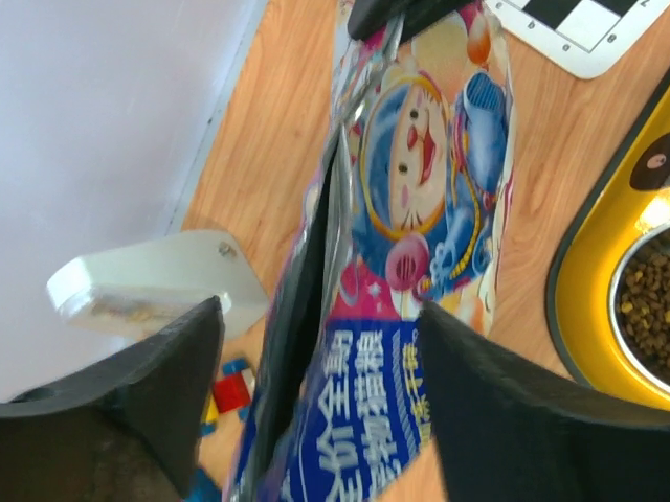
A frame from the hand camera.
What distance along the pointing axis separates the jaws from the bear logo located at (665, 162)? (Unit: centimetres) Reply in plain English. The bear logo located at (665, 162) lies ahead of the gripper tips, along the gripper axis, by 18.6 cm.
If the gripper moves 3 cm in the direction it points, is it still short of the bag located at (397, 248), or not? yes
Which way is the bag located at (397, 248), left or right of the gripper jaws? Reply in plain English. In this image, the bag located at (397, 248) sits on the gripper's right.
How far do I need to slide sideways to line up with the bear logo located at (665, 162)? (Unit: centimetres) Reply in plain English. Laterally, the bear logo located at (665, 162) lies away from the gripper tips by 25.7 cm right.
